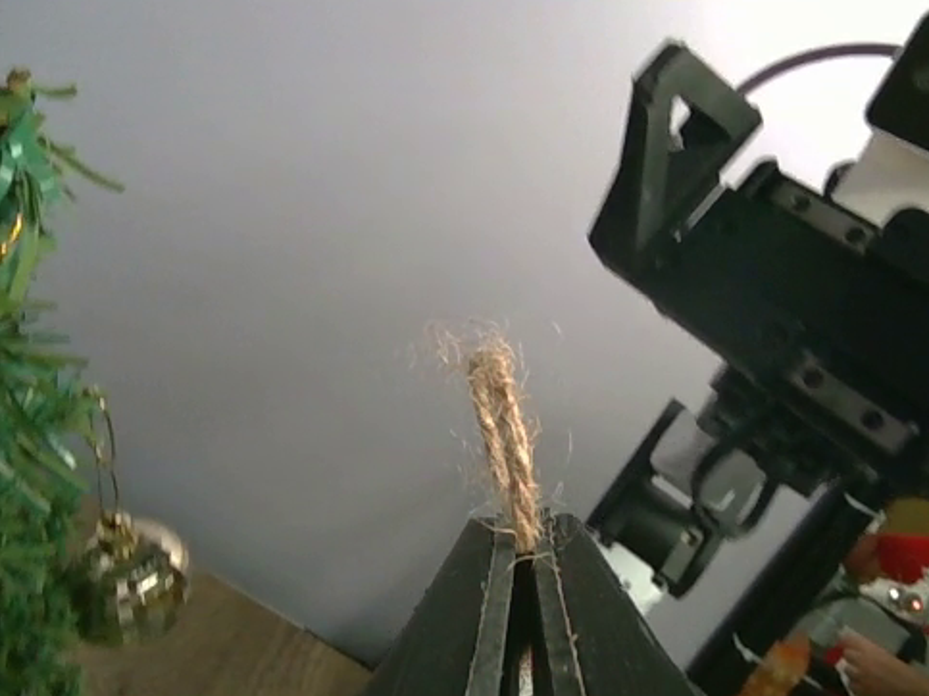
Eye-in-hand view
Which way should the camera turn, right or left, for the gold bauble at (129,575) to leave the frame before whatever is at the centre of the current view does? right
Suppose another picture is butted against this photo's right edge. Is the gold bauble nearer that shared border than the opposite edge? no
